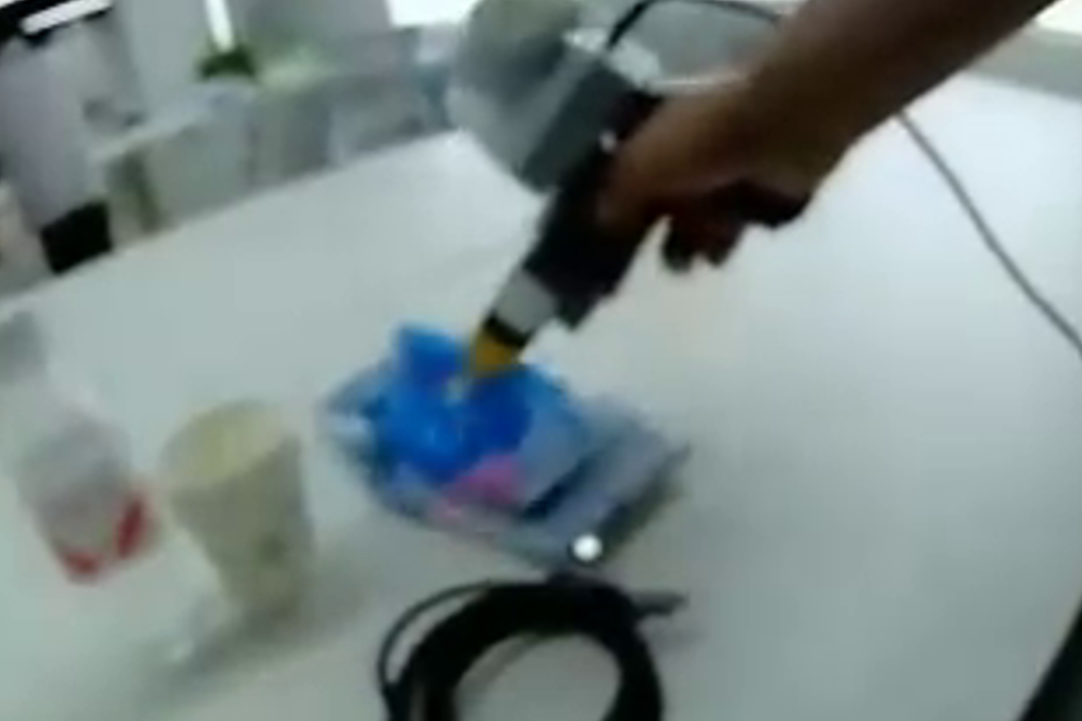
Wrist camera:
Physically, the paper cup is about 8.9 centimeters in length.
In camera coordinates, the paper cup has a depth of 29.1 centimeters.
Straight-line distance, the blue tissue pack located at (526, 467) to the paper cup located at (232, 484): 13.5 centimeters.
